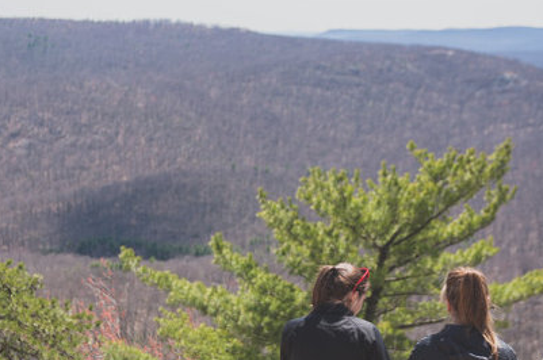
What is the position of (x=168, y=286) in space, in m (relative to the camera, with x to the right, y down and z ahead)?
(-1.64, 1.70, 10.55)

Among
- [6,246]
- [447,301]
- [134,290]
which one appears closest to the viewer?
[447,301]

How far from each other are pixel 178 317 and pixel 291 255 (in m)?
2.23

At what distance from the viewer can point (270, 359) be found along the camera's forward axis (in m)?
9.94

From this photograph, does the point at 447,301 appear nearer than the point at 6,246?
Yes

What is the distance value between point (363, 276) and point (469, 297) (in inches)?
25.7

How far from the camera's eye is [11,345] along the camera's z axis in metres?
7.58

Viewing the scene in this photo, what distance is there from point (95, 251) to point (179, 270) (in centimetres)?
2017

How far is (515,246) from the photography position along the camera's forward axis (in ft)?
238

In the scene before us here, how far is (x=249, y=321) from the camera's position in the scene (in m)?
9.48

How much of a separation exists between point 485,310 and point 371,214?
604 cm

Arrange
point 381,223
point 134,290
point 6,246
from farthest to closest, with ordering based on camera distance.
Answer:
1. point 6,246
2. point 134,290
3. point 381,223

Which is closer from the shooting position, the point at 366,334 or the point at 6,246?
the point at 366,334

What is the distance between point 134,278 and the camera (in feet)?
179

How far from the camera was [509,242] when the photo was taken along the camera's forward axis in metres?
73.8

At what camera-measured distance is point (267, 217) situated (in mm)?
10212

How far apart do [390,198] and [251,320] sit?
263 cm

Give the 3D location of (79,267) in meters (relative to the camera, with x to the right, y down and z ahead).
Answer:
(-17.31, 7.89, 59.62)

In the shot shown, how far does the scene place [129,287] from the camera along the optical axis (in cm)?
4908

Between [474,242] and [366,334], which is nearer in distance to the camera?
[366,334]

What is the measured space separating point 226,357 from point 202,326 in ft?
2.75

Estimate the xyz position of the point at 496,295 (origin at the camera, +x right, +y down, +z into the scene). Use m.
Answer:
(3.33, 1.72, 9.93)

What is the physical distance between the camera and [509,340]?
39.0 meters
